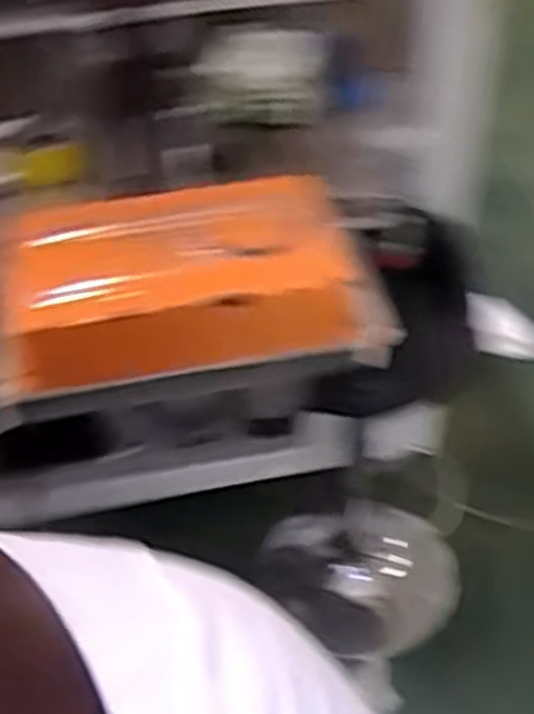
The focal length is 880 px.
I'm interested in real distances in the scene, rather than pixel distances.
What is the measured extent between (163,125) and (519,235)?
1.689 meters

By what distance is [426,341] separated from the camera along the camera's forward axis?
1.363m

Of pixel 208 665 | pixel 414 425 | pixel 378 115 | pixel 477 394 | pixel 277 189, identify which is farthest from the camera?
pixel 477 394

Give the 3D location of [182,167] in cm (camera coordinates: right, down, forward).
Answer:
(-11.1, -25.1, 120.0)

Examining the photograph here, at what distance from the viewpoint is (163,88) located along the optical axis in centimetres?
121.5

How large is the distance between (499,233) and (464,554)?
3.742 feet

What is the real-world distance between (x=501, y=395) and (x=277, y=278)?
134.8cm

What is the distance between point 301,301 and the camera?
896mm

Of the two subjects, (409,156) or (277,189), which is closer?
(277,189)

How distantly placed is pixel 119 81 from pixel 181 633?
116.4cm

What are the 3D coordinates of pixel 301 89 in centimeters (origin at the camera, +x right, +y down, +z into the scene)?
(4.8, -36.1, 122.7)

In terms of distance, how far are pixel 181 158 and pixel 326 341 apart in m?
0.413

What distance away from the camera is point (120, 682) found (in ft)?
0.708

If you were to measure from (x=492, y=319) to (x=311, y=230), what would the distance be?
149.7 centimetres

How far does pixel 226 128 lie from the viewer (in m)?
1.204

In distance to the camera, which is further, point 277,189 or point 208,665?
point 277,189

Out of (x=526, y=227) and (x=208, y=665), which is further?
(x=526, y=227)

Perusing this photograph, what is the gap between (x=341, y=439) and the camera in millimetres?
1762

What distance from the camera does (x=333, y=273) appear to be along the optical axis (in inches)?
35.83

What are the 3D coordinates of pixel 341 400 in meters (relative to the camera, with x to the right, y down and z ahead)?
(0.110, 0.065, 1.291)

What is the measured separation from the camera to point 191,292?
0.890 meters

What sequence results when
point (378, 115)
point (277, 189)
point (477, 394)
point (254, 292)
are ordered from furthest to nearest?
point (477, 394)
point (378, 115)
point (277, 189)
point (254, 292)

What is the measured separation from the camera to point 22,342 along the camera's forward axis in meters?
0.883
